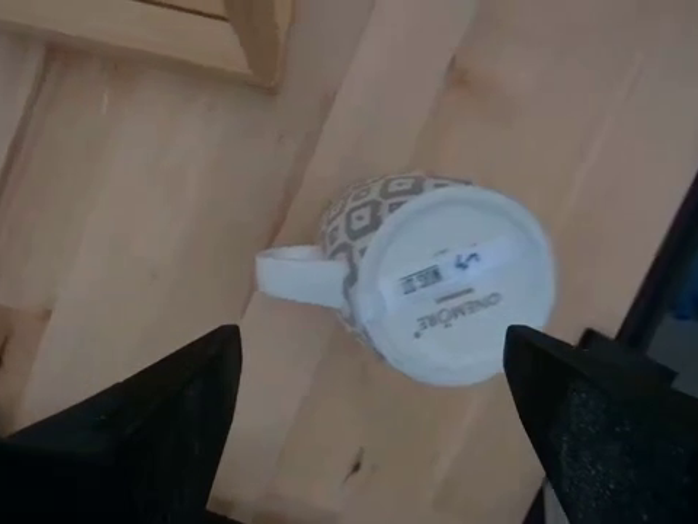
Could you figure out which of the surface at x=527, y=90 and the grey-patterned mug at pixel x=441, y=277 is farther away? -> the surface at x=527, y=90
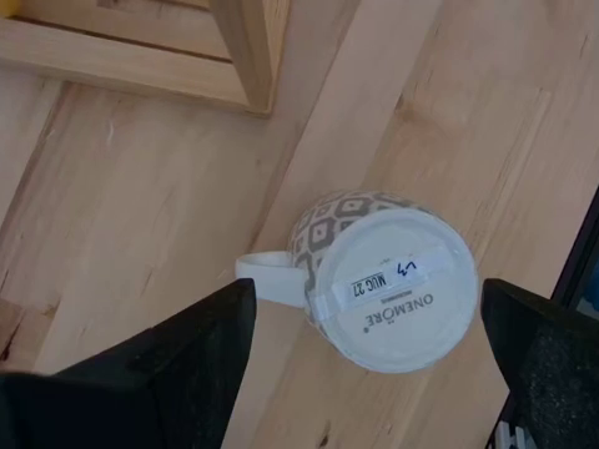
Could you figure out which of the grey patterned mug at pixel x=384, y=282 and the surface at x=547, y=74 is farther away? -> the surface at x=547, y=74
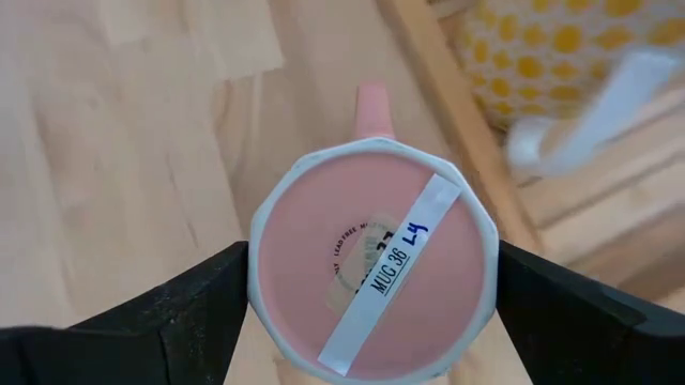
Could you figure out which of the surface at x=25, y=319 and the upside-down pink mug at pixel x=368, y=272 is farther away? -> the surface at x=25, y=319
